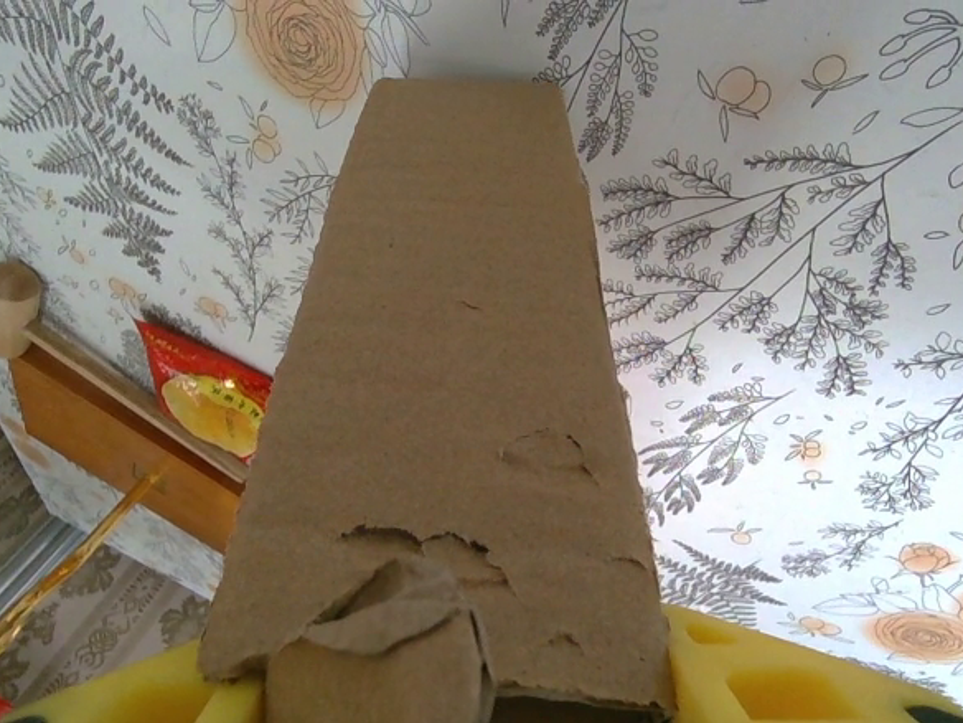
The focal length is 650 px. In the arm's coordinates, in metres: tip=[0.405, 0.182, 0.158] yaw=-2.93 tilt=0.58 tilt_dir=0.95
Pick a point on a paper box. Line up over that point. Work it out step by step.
Paper box: at (439, 560)
Spot straight below the gripper: (682, 186)
Gap right in the image ≈ -0.003 m
Gap up in the image ≈ 0.025 m, ignoring height (the point only appears below the landing spot because of the viewpoint)
Image right, in the arm's axes = (cos(yaw), sin(yaw)) = (cos(-2.93), sin(-2.93)) = (-0.978, -0.210)
Image up, in the arm's axes = (-sin(yaw), cos(yaw)) = (0.210, -0.978)
Move = gap right * image right + gap up * image up = -0.003 * (-0.978, -0.210) + 0.025 * (0.210, -0.978) = (0.008, -0.024) m
Goal = tip + move = (0.405, 0.182) + (0.008, -0.024) = (0.413, 0.158) m
Length of the move = sqrt(0.008^2 + (-0.024)^2) = 0.025 m
Lined up before the move (within 0.02 m)? 0.025 >= 0.02, so no
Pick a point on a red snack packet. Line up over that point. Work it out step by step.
Red snack packet: at (208, 392)
Spot straight below the gripper: (682, 186)
Gap right in the image ≈ -0.211 m
Gap up in the image ≈ -0.155 m
Image right, in the arm's axes = (cos(yaw), sin(yaw)) = (cos(-2.93), sin(-2.93)) = (-0.978, -0.210)
Image up, in the arm's axes = (-sin(yaw), cos(yaw)) = (0.210, -0.978)
Move = gap right * image right + gap up * image up = -0.211 * (-0.978, -0.210) + (-0.155) * (0.210, -0.978) = (0.174, 0.196) m
Goal = tip + move = (0.405, 0.182) + (0.174, 0.196) = (0.579, 0.378) m
Length of the move = sqrt(0.174^2 + 0.196^2) = 0.262 m
Lined up before the move (within 0.02 m)? 0.262 >= 0.02, so no
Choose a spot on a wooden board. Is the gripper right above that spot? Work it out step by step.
Wooden board: at (81, 421)
Spot straight below the gripper: (682, 186)
Gap right in the image ≈ -0.338 m
Gap up in the image ≈ -0.227 m
Image right, in the arm's axes = (cos(yaw), sin(yaw)) = (cos(-2.93), sin(-2.93)) = (-0.978, -0.210)
Image up, in the arm's axes = (-sin(yaw), cos(yaw)) = (0.210, -0.978)
Move = gap right * image right + gap up * image up = -0.338 * (-0.978, -0.210) + (-0.227) * (0.210, -0.978) = (0.283, 0.293) m
Goal = tip + move = (0.405, 0.182) + (0.283, 0.293) = (0.688, 0.475) m
Length of the move = sqrt(0.283^2 + 0.293^2) = 0.407 m
Lined up (within 0.02 m)? 0.407 >= 0.02, so no
